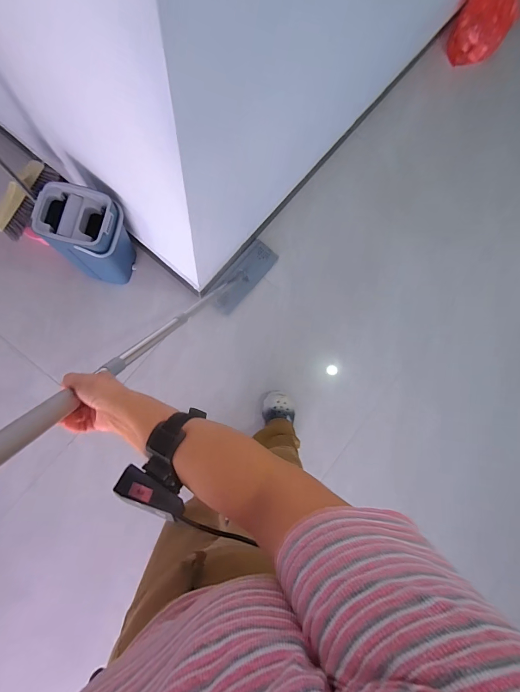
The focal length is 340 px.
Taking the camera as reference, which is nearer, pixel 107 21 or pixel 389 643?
pixel 389 643

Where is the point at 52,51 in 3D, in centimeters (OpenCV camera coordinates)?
(-77.9, -111.0, 128.5)

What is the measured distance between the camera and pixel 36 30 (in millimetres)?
1254

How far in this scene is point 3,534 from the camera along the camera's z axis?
1.16 m

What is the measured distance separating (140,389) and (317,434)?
690 millimetres

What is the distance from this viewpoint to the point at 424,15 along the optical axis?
4.242 ft

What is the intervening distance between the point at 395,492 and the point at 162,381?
3.314 ft

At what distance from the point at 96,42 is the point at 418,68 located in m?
1.54

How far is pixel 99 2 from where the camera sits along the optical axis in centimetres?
119.1

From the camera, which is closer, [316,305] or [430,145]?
[316,305]

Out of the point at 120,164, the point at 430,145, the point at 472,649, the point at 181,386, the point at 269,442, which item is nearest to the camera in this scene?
the point at 472,649

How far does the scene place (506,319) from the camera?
1481 mm

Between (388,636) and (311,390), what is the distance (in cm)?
121.1

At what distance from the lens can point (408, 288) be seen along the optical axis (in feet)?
4.62

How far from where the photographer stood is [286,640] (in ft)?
0.67

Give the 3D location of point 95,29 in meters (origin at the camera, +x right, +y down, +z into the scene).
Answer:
(-0.578, -1.110, 1.196)

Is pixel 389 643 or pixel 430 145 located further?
pixel 430 145

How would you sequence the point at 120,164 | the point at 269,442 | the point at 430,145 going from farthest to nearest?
the point at 430,145 > the point at 120,164 > the point at 269,442

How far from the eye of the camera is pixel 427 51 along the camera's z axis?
1.71m

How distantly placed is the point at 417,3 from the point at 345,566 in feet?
5.77

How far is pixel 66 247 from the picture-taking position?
3.328 feet

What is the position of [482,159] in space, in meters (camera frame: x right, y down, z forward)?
(1.243, -1.046, 1.909)

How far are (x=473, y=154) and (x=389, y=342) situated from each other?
1365 millimetres
